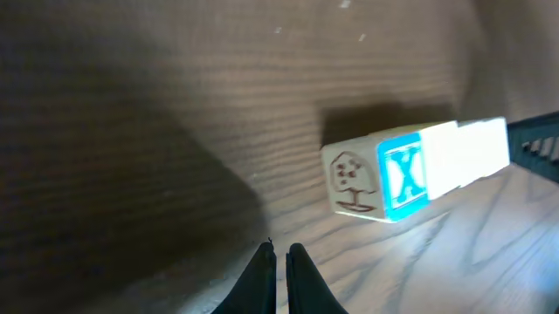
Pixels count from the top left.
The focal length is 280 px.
<question>am i right that the point at column 283, row 290 is further from camera than the point at column 498, row 141</question>
<answer>Nope</answer>
<question>Roughly how far is the point at column 175, row 221 from the point at column 498, row 141 in the actual scene?</question>
<answer>Around 17.1 centimeters</answer>
<question>Taking depth into account, what's the distance between the point at column 187, row 126 and the point at column 198, row 248?</question>
<answer>Around 4.1 centimeters</answer>
<question>What depth does the camera see the point at column 51, row 128 at?</question>
<answer>Around 7.3 centimeters</answer>
<question>I'd like the distance from the camera to the point at column 175, row 221.</question>
<answer>Around 9.0 centimeters</answer>
<question>What depth does the camera see the point at column 187, row 126 at?</question>
<answer>Around 9.3 centimeters</answer>
<question>How far into the scene is the point at column 224, row 89, counting from the camera?</question>
<answer>Around 10.0 centimeters</answer>
<question>How far back from the lens is the point at column 198, row 248?</question>
<answer>Around 9.4 centimeters</answer>
